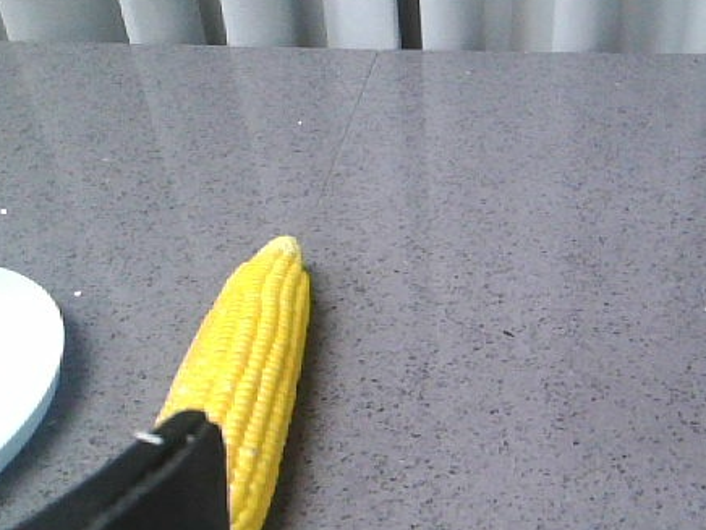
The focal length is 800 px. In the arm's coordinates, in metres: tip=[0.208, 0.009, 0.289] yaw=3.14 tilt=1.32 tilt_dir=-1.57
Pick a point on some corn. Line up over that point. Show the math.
Corn: pixel (237, 375)
Going straight down, the gripper lands: below the picture
Error right in the picture ≈ -0.102 m
Error up in the picture ≈ 0.154 m
Picture right, in the arm's axes = (cos(yaw), sin(yaw)) = (cos(3.14), sin(3.14)) = (-1.000, 0.002)
Picture up, in the arm's axes = (-sin(yaw), cos(yaw)) = (-0.002, -1.000)
Move = error right * picture right + error up * picture up = -0.102 * (-1.000, 0.002) + 0.154 * (-0.002, -1.000) = (0.102, -0.154) m
New position = tip + move = (0.208, 0.009) + (0.102, -0.154) = (0.310, -0.145) m
Distance to move = sqrt(0.102^2 + (-0.154)^2) = 0.185 m
Already lined up (within 0.02 m)? 0.185 >= 0.02, so no
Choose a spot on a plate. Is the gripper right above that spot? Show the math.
Plate: pixel (10, 334)
Going straight down, the gripper lands: below the picture
Error right in the picture ≈ -0.233 m
Error up in the picture ≈ 0.218 m
Picture right, in the arm's axes = (cos(yaw), sin(yaw)) = (cos(3.14), sin(3.14)) = (-1.000, 0.002)
Picture up, in the arm's axes = (-sin(yaw), cos(yaw)) = (-0.002, -1.000)
Move = error right * picture right + error up * picture up = -0.233 * (-1.000, 0.002) + 0.218 * (-0.002, -1.000) = (0.233, -0.218) m
New position = tip + move = (0.208, 0.009) + (0.233, -0.218) = (0.441, -0.209) m
Distance to move = sqrt(0.233^2 + (-0.218)^2) = 0.319 m
Lined up (within 0.02 m)? 0.319 >= 0.02, so no
